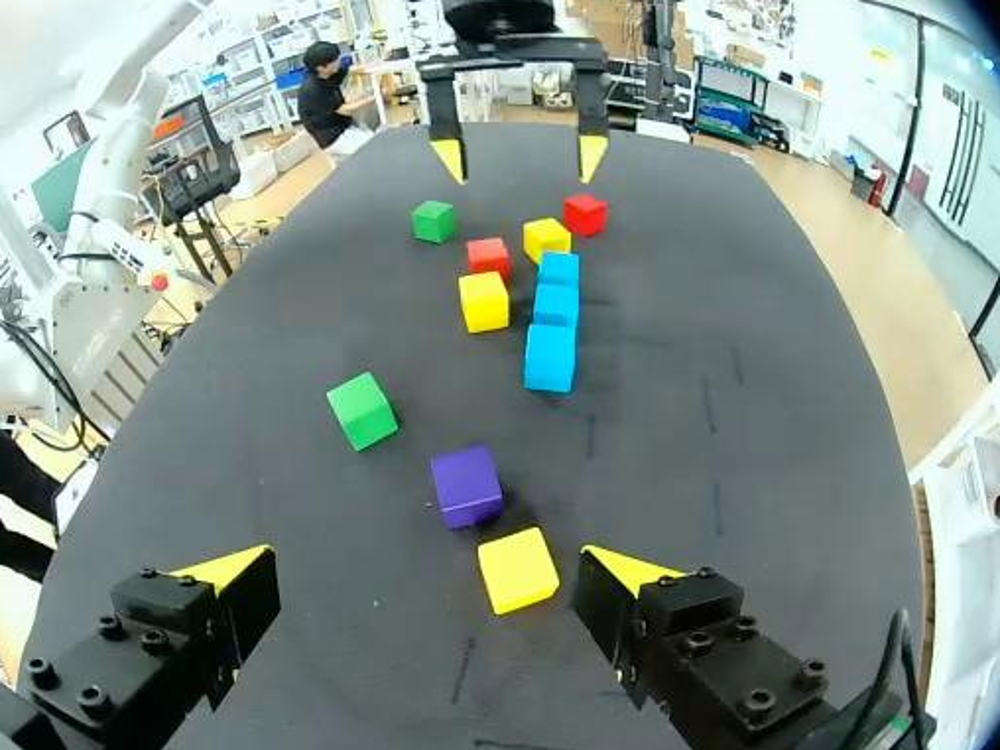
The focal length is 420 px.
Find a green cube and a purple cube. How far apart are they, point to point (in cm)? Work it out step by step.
Green cube: pixel (365, 416), depth ≈ 23.5 cm
Purple cube: pixel (471, 495), depth ≈ 19.7 cm
Gap in the image plane ≈ 6.9 cm
Depth gap = 23.5 - 19.7 = 3.8 cm
Total distance = √(gap in the image plane² + depth gap²) = √(6.9² + 3.8²) = 7.9 cm
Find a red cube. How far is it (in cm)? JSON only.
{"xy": [583, 209], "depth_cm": 34.2}
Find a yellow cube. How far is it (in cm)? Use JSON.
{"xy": [518, 569], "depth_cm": 17.1}
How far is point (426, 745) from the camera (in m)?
0.15
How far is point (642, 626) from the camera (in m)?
0.07
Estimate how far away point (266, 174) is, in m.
2.59
